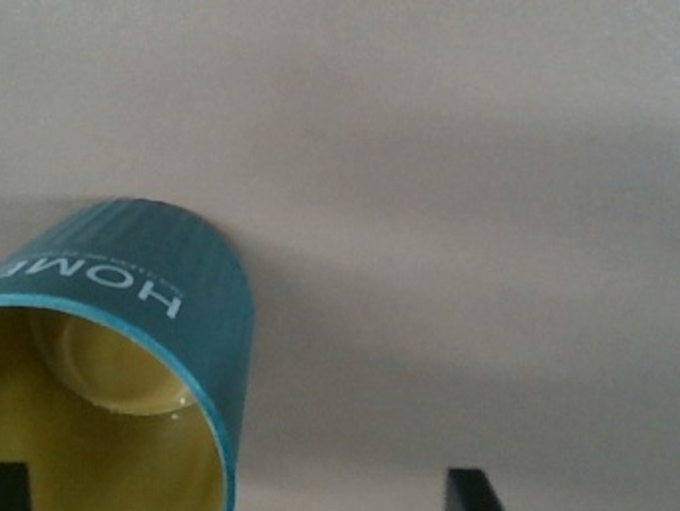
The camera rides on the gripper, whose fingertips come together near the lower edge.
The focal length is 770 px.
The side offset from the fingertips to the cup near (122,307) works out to 25 mm left.
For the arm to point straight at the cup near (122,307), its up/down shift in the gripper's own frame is 40 mm up.
